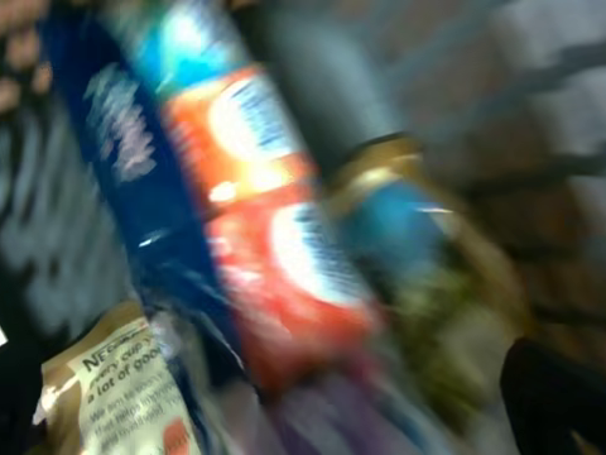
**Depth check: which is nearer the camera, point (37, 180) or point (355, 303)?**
Point (355, 303)

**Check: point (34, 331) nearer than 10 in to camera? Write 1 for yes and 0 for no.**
1

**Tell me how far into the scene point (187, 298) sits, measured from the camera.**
5 in

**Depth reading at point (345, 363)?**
5 in

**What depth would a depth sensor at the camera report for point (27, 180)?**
8 in

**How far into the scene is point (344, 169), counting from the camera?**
8 in

